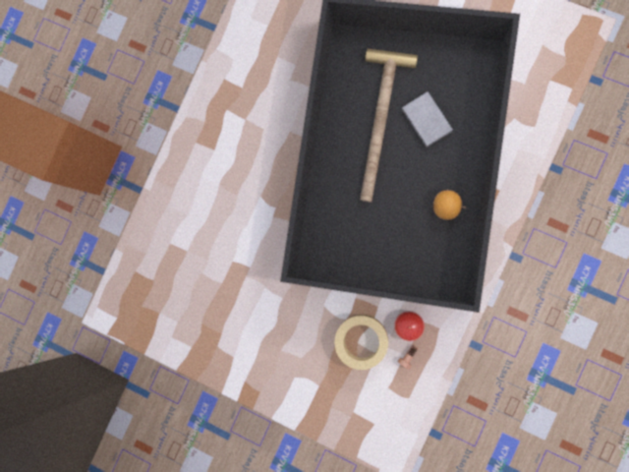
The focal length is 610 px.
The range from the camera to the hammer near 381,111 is 1.3 meters.
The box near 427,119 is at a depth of 1.3 meters.
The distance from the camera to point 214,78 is 1.4 meters.
